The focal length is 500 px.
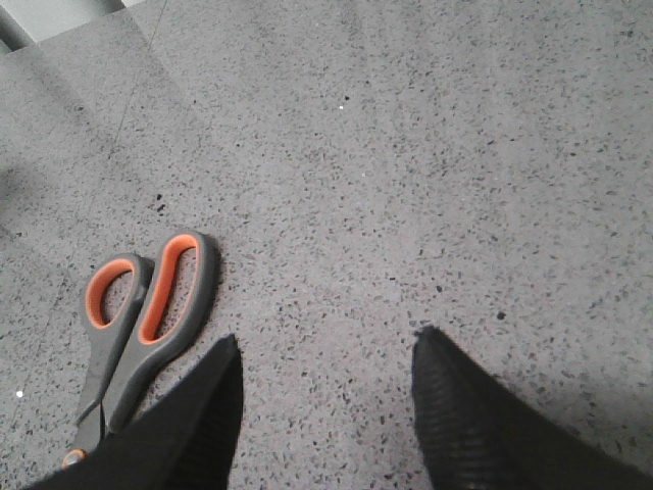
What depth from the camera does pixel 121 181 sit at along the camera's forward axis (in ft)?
1.138

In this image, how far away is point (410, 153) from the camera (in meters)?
0.269

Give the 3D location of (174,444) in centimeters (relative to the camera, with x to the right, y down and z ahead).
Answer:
(-2.2, 3.0, 7.2)

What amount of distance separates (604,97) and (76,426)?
29.8 cm

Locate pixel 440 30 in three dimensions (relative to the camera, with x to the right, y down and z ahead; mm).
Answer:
(71, -132, 326)

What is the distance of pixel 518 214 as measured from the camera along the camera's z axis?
0.223m

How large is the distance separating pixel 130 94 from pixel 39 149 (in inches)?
3.39

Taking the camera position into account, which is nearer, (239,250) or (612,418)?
(612,418)

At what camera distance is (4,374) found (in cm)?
27.4

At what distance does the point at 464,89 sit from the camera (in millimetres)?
285

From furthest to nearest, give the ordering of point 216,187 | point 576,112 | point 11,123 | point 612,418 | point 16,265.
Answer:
point 11,123 > point 16,265 > point 216,187 > point 576,112 > point 612,418

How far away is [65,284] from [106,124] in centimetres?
15.6

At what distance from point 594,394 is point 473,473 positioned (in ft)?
0.386

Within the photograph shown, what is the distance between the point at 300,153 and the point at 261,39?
0.151 m

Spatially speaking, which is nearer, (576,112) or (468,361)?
(468,361)

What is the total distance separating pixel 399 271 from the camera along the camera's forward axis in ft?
0.744

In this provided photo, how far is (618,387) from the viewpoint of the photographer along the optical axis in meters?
0.170

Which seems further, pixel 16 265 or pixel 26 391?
pixel 16 265

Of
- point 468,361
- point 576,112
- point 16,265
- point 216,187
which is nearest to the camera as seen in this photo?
point 468,361

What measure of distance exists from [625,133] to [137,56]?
40.1 cm

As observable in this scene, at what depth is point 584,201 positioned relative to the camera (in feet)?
0.710

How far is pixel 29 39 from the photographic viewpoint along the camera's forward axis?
572 millimetres

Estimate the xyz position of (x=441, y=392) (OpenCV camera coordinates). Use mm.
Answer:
(21, 30, 94)
